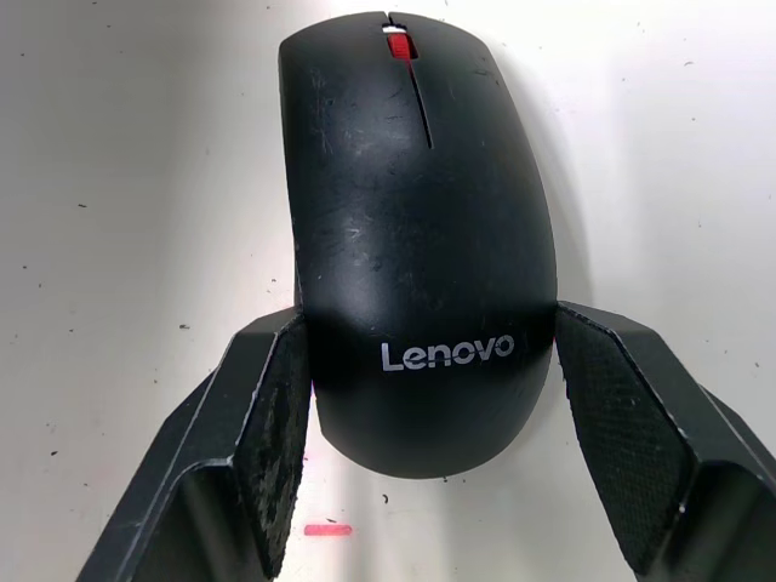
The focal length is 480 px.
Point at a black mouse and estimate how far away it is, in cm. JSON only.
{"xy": [427, 281], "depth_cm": 9.5}
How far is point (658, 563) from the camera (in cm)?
6.5
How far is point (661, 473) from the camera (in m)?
0.06
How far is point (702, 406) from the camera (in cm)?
6.3
